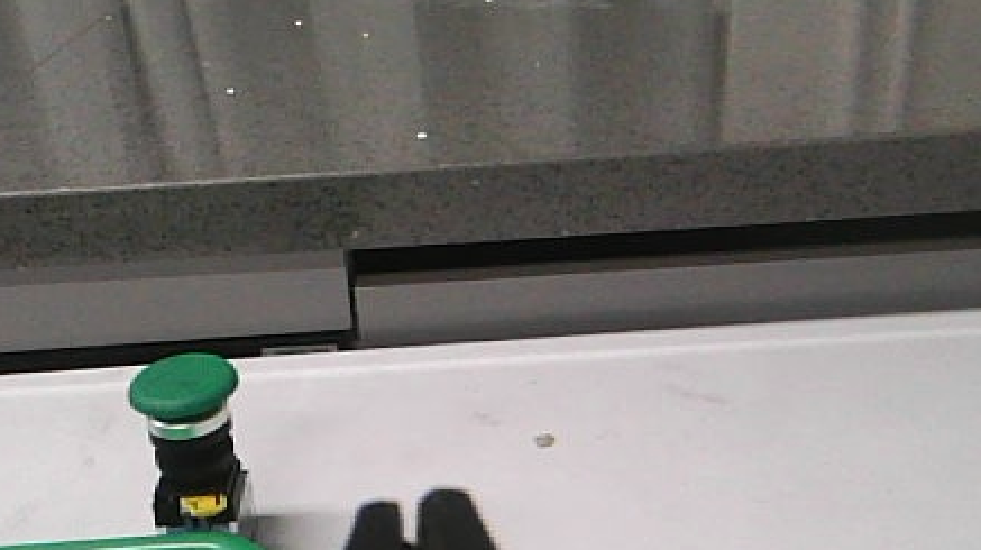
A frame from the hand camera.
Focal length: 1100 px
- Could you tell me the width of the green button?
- 0.037 m
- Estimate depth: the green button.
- 0.387 m from the camera.
